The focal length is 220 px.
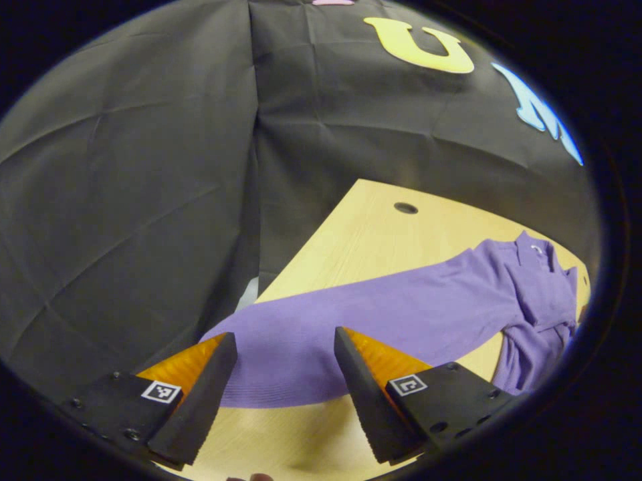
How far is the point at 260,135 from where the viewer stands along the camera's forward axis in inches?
30.24

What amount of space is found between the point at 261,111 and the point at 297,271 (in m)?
0.80

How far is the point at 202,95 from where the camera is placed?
0.49 meters

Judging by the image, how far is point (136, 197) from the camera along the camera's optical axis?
43.0 cm

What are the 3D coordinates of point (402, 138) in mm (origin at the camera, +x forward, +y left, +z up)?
(552, -263, 345)

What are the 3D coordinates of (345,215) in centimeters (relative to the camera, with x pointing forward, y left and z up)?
(44.4, -5.2, 5.9)

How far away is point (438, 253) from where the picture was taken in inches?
13.41

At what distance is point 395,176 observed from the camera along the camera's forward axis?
0.62m

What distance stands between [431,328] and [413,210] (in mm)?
361

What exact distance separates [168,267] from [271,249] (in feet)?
1.74

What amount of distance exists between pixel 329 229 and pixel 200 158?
0.54m

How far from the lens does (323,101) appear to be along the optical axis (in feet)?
1.97

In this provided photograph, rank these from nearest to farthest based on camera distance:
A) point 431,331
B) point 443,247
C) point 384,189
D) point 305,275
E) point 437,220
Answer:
point 431,331, point 305,275, point 443,247, point 437,220, point 384,189

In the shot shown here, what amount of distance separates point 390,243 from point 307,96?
2.179ft

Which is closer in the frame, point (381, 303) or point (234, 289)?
point (381, 303)

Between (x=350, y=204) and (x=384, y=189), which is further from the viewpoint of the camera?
(x=384, y=189)

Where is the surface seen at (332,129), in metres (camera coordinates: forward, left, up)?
(0.648, -0.056, 0.430)

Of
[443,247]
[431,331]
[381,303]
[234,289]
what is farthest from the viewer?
[234,289]

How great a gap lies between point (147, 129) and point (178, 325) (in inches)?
32.86

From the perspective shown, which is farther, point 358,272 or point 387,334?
point 358,272

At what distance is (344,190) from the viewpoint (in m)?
0.74

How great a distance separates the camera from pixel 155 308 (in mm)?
553

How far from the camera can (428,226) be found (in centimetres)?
41.5
